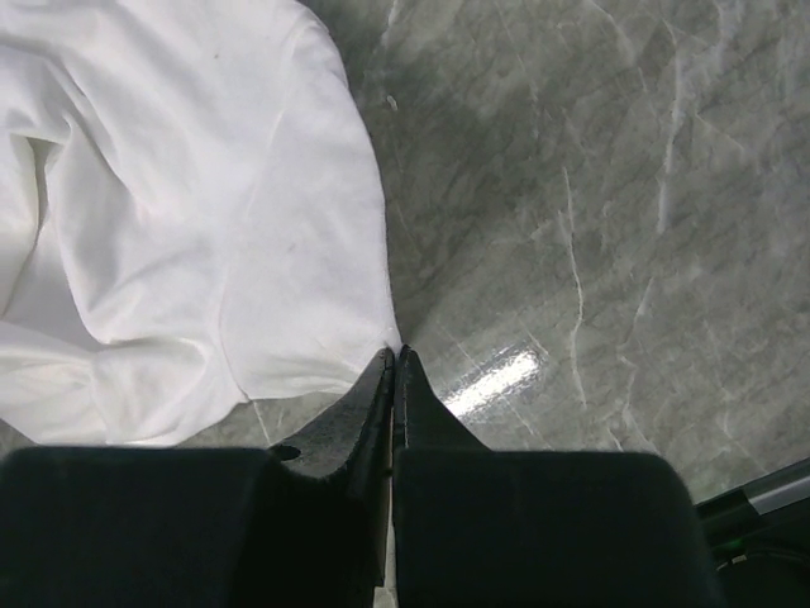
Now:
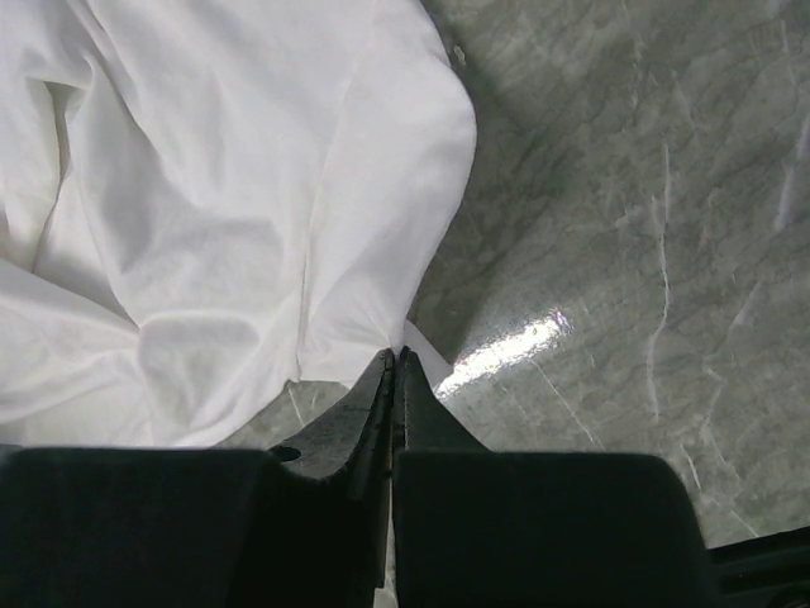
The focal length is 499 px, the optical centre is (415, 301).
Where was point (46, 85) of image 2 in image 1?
[28, 141]
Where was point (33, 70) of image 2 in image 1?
[17, 127]
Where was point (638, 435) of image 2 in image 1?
[571, 423]
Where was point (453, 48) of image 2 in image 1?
[387, 97]
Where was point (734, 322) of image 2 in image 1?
[637, 313]
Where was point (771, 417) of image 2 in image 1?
[678, 395]
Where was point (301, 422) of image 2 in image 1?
[269, 441]
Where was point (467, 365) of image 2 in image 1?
hidden
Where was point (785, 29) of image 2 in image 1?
[642, 75]
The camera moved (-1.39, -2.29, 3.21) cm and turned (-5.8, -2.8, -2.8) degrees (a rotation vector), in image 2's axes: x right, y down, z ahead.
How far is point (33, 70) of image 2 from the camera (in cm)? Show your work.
Match in image 1: (17, 127)
Lens distortion: small
Corrected for the turn = (17, 127) rotated by (5.8, 2.8, 2.8) degrees = (50, 57)
Shift in x = 50 − 33 = 17 px
Pixels from centre = 50 − 415 = -365 px
Depth = (focal length × move right − pixels from centre × move ahead) ÷ shift = (499 × (-1.39) − (-365) × 3.21) ÷ 17 = (-693.61 − (-1171.65)) ÷ 17 = 478.04 ÷ 17 = 28.1 cm
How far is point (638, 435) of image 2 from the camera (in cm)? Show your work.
Match in image 1: (571, 423)
Lens distortion: small
Corrected for the turn = (571, 423) rotated by (5.8, 2.8, 2.8) degrees = (590, 380)
Shift in y = 380 − 435 = -55 px
Pixels from centre = 380 − 301 = 79 px
Depth = (focal length × move down − pixels from centre × move ahead) ÷ shift = (499 × (-2.29) − 79 × 3.21) ÷ (-55) = (-1142.71 − 253.59) ÷ (-55) = -1396.3 ÷ (-55) = 25.4 cm
